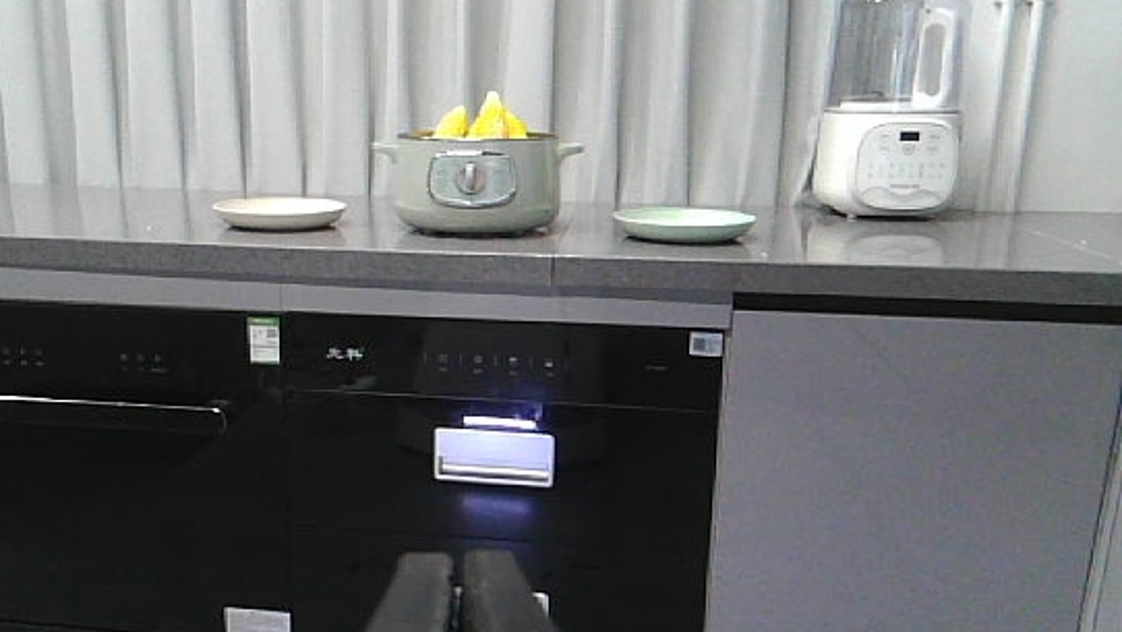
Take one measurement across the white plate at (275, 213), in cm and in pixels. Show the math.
Actual size ≈ 17.4 cm
Edges: (218, 213), (340, 213)
Apparent size = 340 - 218 = 122 px
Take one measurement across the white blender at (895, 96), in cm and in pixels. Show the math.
Actual size ≈ 20.0 cm
Edges: (831, 92), (957, 101)
Apparent size = sqrt((957 - 831)^2 + (101 - 92)^2) = 126 px
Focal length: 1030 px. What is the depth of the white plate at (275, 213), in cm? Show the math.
Depth = focal length * actual size / apparent size = 1030 * 17.4 / 122 = 146.9 cm
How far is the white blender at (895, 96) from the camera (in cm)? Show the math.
Depth = focal length * actual size / apparent size = 1030 * 20.0 / 126 = 163.5 cm
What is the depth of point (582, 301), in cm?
131.3
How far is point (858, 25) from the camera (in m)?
1.686
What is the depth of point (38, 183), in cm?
207.0
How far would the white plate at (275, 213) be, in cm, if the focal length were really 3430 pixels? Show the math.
Depth = focal length * actual size / apparent size = 3430 * 17.4 / 122 = 489.2 cm
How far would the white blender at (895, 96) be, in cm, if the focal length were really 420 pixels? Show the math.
Depth = focal length * actual size / apparent size = 420 * 20.0 / 126 = 66.7 cm
